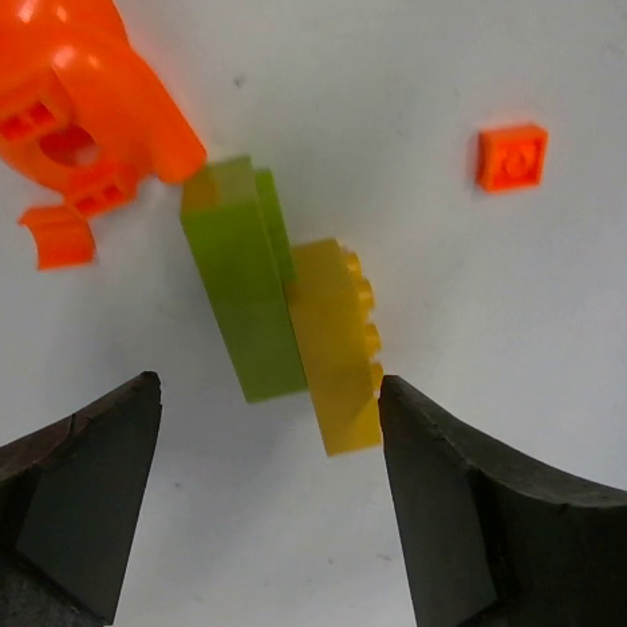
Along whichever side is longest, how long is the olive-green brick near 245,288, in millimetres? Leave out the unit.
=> 68
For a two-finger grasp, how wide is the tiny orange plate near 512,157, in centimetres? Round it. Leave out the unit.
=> 2
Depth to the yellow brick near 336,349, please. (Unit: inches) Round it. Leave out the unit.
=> 6
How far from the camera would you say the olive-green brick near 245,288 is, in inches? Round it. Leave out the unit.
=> 5
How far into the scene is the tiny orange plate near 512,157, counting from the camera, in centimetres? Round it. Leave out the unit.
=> 15
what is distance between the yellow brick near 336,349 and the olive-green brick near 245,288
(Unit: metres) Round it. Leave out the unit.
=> 0.03
